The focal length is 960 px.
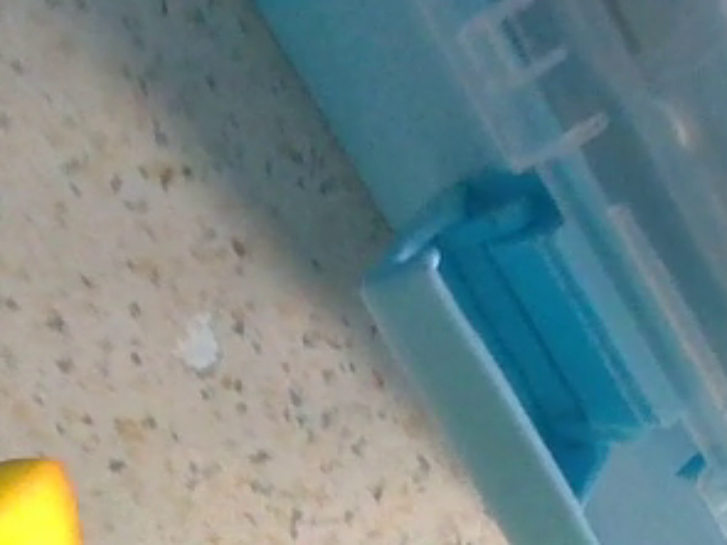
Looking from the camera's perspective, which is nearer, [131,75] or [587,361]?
[587,361]

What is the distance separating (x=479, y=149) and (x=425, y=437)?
0.073 meters

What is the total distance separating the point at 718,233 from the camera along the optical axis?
0.394ft

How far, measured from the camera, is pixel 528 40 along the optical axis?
119 millimetres

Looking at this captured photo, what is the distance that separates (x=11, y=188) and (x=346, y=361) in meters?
0.069

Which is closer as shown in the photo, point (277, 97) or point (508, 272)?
point (508, 272)

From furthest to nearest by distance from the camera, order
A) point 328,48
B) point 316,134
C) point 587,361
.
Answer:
point 316,134 > point 328,48 > point 587,361

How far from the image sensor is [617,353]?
130 millimetres

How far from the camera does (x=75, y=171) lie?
0.173m

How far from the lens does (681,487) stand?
5.81 inches

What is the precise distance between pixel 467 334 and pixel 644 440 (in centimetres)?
4.8

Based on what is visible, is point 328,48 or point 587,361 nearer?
point 587,361

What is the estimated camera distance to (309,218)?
18.9 cm

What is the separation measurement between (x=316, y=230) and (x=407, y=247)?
0.207 feet

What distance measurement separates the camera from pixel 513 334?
142mm

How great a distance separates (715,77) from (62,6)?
0.389 ft

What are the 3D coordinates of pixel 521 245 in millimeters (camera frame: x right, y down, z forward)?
(22, -4, 131)

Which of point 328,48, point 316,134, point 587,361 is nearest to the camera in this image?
point 587,361

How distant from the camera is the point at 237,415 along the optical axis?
0.597ft

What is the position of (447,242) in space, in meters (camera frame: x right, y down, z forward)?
(0.012, -0.004, 0.140)

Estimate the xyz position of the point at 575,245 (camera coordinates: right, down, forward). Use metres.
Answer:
(0.028, -0.004, 0.127)

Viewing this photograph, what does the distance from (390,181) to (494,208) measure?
4.6 centimetres

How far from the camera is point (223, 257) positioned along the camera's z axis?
183mm
